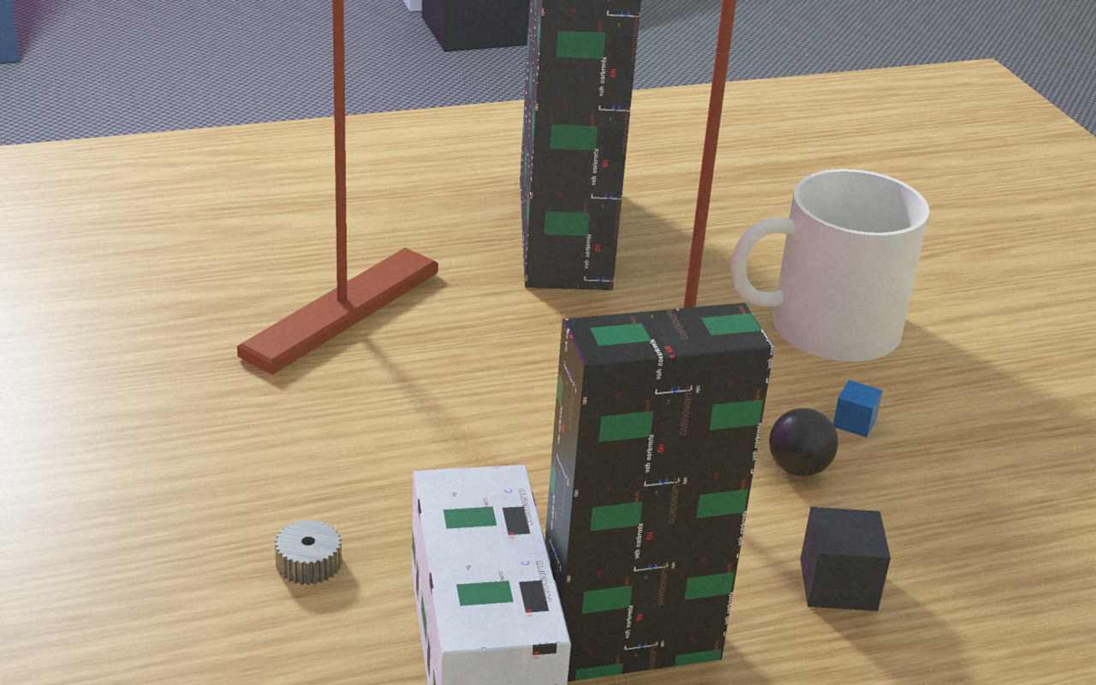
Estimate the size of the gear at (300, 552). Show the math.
Real size ≈ 3.4 cm
Opposite edges: (275, 552), (341, 552)
Size in pixels = 341 - 275 = 66 px
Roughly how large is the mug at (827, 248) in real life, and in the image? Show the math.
Real size ≈ 12.4 cm
Opposite edges: (805, 351), (845, 169)
Size in pixels = √((845 - 805)² + (351 - 169)²) = 186 px
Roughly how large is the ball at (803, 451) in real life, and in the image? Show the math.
Real size ≈ 3.9 cm
Opposite edges: (803, 408), (803, 476)
Size in pixels = 476 - 408 = 68 px
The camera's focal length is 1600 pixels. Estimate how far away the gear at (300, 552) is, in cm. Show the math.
Distance from the camera = focal length × real size / size in pixels = 1600 × 3.4 / 66 = 82.4 cm
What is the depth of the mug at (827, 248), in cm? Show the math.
Distance from the camera = focal length × real size / size in pixels = 1600 × 12.4 / 186 = 106.7 cm
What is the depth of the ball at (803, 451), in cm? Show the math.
Distance from the camera = focal length × real size / size in pixels = 1600 × 3.9 / 68 = 91.8 cm
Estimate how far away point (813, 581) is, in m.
0.834
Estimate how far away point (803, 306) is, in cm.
103.0
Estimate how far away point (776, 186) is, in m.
1.232
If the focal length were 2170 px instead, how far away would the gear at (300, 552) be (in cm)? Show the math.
Distance from the camera = focal length × real size / size in pixels = 2170 × 3.4 / 66 = 111.8 cm
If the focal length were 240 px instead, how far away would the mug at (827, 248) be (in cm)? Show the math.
Distance from the camera = focal length × real size / size in pixels = 240 × 12.4 / 186 = 16.0 cm
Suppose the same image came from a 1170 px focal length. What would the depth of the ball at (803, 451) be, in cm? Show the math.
Distance from the camera = focal length × real size / size in pixels = 1170 × 3.9 / 68 = 67.1 cm
